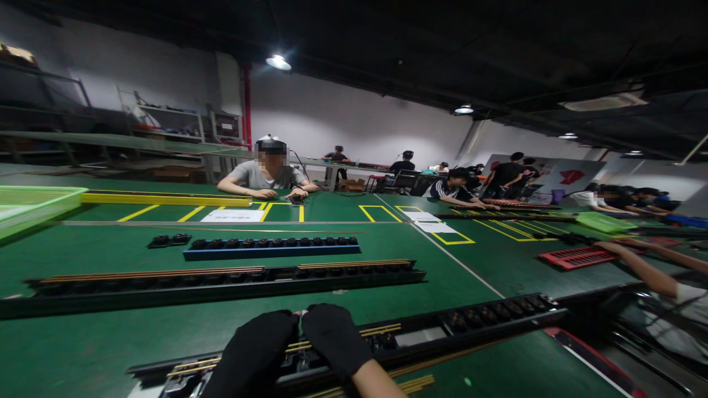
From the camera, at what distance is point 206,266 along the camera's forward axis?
50.4 centimetres

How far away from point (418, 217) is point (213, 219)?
109.3 cm

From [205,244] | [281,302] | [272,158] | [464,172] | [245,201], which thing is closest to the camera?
[281,302]

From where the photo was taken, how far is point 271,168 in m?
1.320

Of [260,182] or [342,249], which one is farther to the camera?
[260,182]

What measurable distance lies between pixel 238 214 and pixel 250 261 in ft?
1.334

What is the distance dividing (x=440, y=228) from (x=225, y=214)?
1.133 m

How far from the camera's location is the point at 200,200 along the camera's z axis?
0.862 meters

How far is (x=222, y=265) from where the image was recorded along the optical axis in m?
0.526

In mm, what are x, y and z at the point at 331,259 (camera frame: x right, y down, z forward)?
(-90, 283, 598)

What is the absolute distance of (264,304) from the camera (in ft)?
1.335

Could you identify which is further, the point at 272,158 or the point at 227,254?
the point at 272,158

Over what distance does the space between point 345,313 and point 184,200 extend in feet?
3.367

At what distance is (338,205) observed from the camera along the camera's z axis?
111.6 centimetres

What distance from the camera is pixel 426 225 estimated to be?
1.010 metres

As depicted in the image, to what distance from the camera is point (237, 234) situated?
25.87 inches

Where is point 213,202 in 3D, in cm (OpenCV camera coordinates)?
(-74.3, 2.7, 88.5)

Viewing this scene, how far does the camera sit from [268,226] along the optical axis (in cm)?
70.8

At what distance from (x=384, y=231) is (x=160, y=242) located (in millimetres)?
826

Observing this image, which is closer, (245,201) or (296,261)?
(296,261)

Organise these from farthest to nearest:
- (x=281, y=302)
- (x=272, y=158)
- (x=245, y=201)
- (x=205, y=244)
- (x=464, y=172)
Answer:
(x=464, y=172) → (x=272, y=158) → (x=245, y=201) → (x=205, y=244) → (x=281, y=302)

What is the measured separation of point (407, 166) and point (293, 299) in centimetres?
360.0

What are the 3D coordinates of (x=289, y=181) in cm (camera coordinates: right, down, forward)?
(-59.1, -19.2, 149.3)
